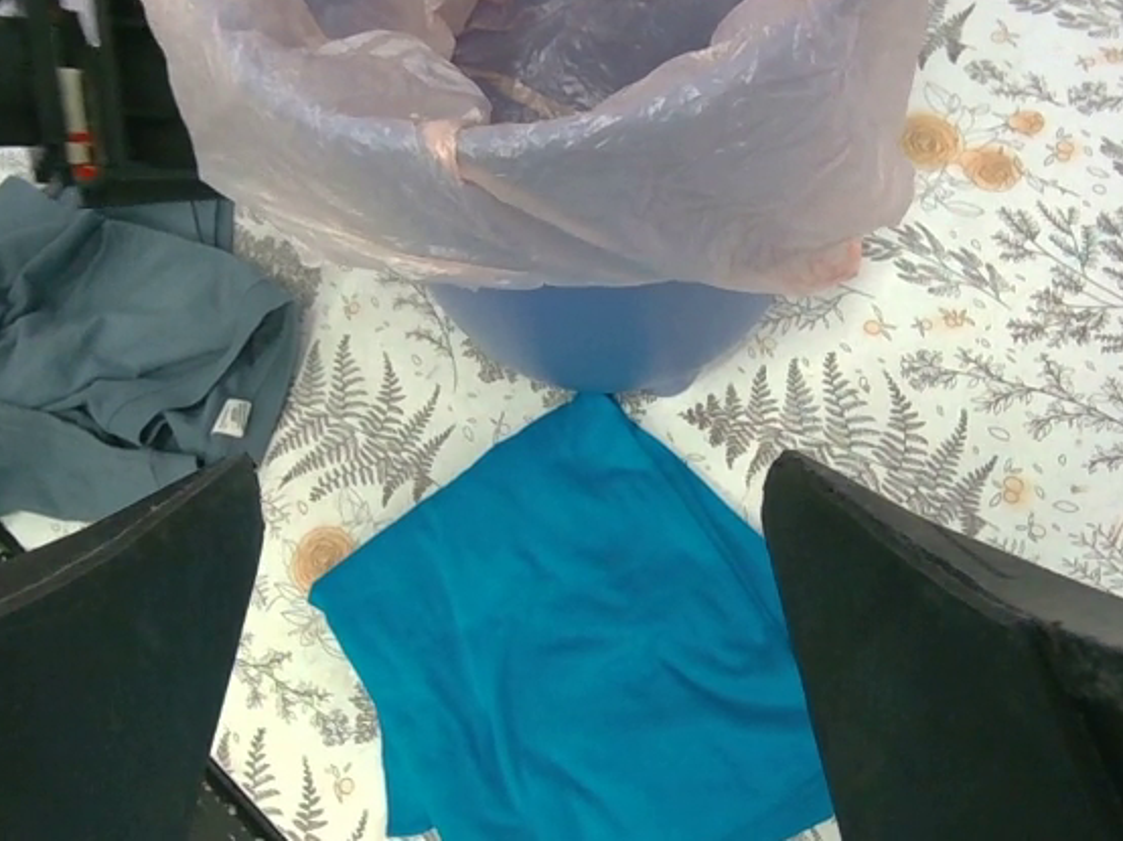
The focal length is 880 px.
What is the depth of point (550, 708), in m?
0.42
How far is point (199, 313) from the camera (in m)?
0.56
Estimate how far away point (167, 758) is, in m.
0.11
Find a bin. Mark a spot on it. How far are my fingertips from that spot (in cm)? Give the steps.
Where the fingertips would meet: at (510, 472), depth ≈ 14.9 cm
Bin: at (599, 331), depth ≈ 39.0 cm
Ahead = object depth − fingertip depth = 39.0 − 14.9 = 24.1 cm
Right of the fingertips ≈ 3.8 cm
Down from the fingertips ≈ -3.3 cm
Straight-line distance = √(ahead² + right² + down²) = √(24.1² + 3.8² + (-3.3)²) = 24.6 cm
